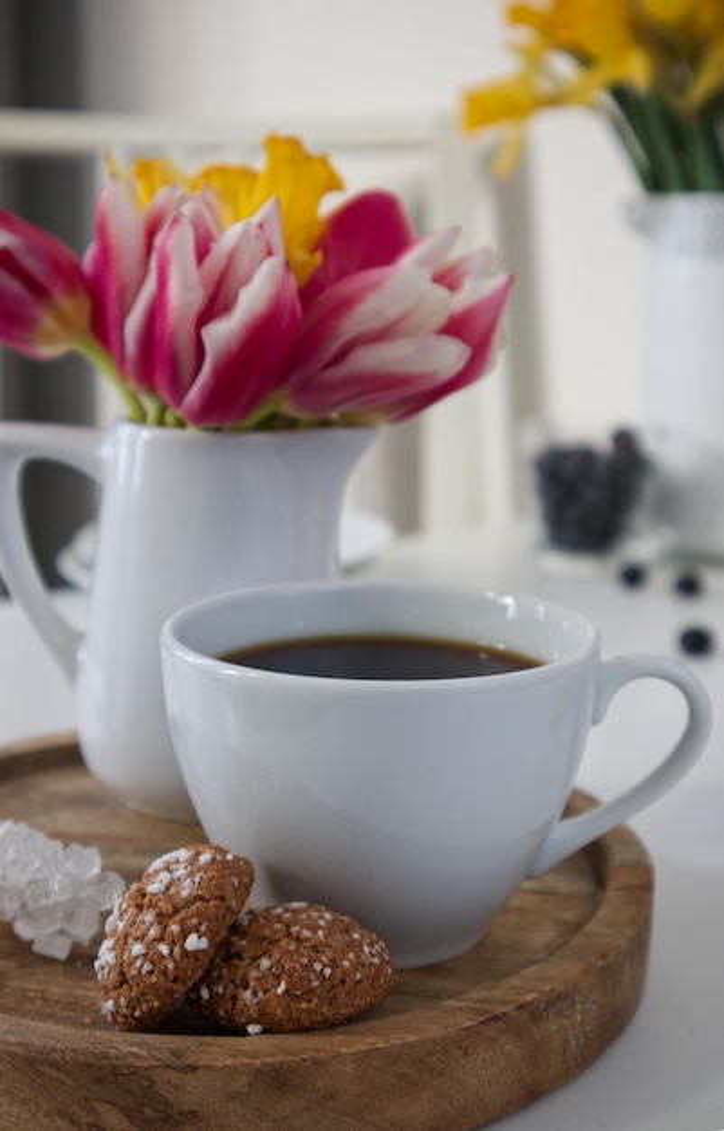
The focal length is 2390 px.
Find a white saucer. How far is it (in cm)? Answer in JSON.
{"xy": [352, 544], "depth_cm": 99.7}
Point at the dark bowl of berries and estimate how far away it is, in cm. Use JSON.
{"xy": [589, 490], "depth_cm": 105.7}
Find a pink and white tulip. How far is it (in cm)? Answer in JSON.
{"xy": [194, 302], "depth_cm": 58.6}
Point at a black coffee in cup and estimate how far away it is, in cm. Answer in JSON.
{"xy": [381, 658], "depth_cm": 59.8}
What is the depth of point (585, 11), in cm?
100.8
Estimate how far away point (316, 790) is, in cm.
52.8
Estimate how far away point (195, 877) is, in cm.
51.5
